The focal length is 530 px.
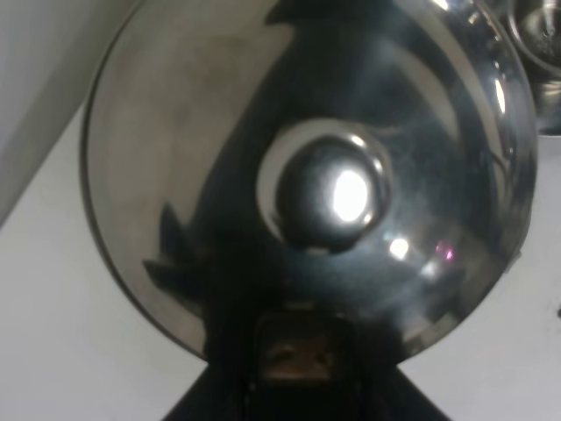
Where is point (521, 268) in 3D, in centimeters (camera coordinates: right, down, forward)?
(11.4, 2.6, 25.9)

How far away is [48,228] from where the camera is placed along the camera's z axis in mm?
304

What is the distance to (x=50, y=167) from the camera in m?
0.30

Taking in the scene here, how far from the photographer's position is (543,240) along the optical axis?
0.845ft

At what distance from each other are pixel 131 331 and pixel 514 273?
20.1cm

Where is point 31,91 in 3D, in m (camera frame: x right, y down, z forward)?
(-0.146, -0.070, 0.308)

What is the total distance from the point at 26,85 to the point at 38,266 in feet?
0.34

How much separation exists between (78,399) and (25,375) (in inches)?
1.36

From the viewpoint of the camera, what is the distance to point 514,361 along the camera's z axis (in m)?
0.26

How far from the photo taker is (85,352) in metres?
0.30

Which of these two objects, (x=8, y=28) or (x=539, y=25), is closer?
(x=539, y=25)

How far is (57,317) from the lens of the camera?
300mm

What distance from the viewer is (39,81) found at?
1.008ft

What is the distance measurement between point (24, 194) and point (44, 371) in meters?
0.10

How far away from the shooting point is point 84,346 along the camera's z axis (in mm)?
297

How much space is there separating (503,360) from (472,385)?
0.02 meters

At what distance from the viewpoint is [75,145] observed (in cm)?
30.2

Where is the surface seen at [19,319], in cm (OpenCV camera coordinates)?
(-15.1, 6.0, 30.5)

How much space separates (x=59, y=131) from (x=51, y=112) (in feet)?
0.04

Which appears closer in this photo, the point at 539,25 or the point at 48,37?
the point at 539,25
